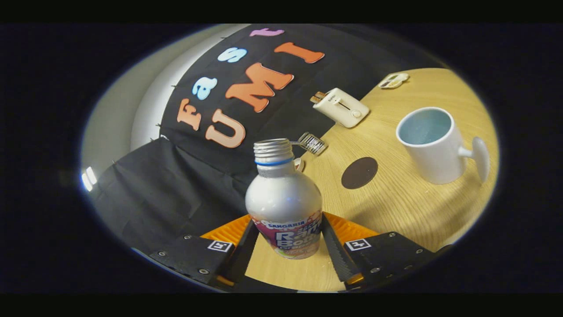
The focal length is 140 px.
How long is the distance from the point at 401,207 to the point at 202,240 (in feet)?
0.632

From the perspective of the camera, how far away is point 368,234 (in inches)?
3.27

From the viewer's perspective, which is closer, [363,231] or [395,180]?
[363,231]

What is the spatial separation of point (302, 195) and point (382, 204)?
12.3cm

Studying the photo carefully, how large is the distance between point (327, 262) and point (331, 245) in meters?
0.094

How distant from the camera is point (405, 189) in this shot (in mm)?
124

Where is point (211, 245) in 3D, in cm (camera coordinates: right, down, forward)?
(-4.6, 5.9, 6.9)

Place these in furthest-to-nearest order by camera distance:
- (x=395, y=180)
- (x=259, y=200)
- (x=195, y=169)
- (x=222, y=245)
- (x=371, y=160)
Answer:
1. (x=195, y=169)
2. (x=371, y=160)
3. (x=395, y=180)
4. (x=259, y=200)
5. (x=222, y=245)

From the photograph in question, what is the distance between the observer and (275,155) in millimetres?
96

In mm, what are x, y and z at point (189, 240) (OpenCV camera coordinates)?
(-64, 59, 68)

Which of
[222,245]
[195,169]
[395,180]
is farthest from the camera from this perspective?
[195,169]

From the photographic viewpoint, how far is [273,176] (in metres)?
0.102

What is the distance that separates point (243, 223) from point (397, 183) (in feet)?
0.603

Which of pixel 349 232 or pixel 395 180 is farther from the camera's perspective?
pixel 395 180

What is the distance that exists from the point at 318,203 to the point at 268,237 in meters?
0.055

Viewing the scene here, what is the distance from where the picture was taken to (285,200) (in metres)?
0.096

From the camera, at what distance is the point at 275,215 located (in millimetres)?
95

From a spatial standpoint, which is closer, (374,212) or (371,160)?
(374,212)

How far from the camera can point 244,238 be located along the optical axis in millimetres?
90

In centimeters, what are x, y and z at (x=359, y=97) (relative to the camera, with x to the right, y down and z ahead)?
(31.0, -31.7, 47.8)

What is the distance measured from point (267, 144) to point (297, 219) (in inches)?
2.51

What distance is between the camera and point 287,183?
10.1 centimetres

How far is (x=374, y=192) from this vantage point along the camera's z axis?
169 mm
